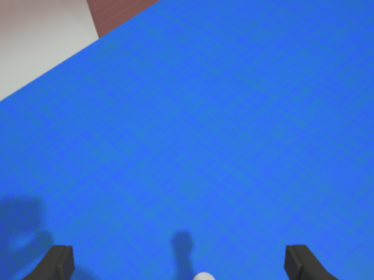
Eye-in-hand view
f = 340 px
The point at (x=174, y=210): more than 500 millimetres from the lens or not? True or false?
false
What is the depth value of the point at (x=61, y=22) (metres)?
1.706 metres
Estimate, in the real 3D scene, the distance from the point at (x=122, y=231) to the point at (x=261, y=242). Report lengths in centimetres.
11.8 centimetres
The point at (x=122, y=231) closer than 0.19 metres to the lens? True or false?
false
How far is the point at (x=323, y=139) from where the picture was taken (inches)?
13.2 inches
